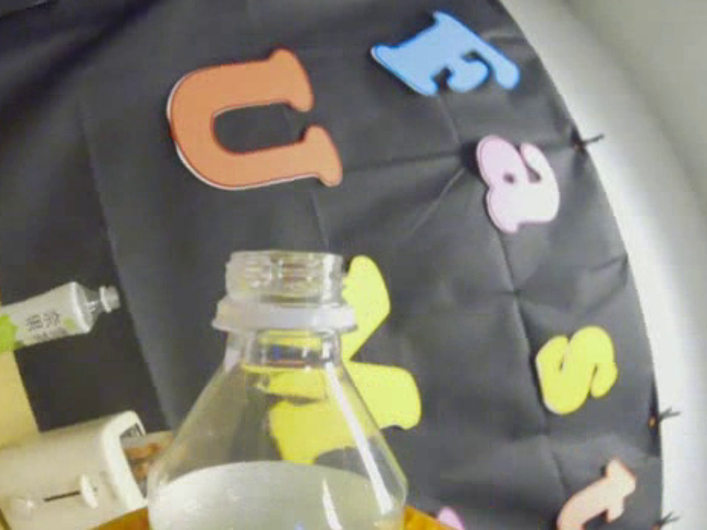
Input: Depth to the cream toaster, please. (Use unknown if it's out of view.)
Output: Roughly 38.1 cm.
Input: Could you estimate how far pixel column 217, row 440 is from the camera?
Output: Roughly 9.1 cm.
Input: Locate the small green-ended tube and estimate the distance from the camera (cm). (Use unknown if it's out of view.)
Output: column 35, row 322, 44.8 cm
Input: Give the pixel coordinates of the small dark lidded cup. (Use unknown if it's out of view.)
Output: unknown
